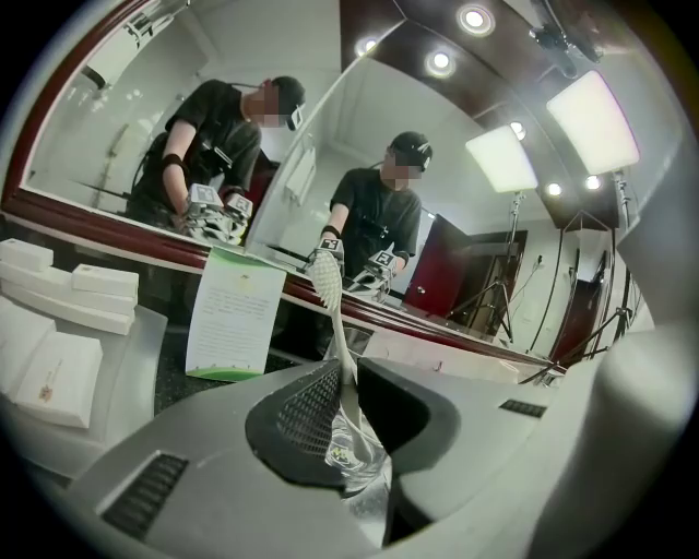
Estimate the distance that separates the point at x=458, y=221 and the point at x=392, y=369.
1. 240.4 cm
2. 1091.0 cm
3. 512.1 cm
1.
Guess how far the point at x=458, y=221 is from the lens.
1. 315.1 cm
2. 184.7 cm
2.
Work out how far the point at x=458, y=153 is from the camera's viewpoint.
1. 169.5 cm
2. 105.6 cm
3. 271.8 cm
2.
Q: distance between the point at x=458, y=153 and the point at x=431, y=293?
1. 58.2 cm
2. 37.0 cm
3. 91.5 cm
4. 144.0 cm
4.
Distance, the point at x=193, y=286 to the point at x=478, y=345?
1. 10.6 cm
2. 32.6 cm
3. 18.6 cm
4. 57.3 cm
4.
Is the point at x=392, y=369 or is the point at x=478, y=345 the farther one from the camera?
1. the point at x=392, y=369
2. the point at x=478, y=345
2.
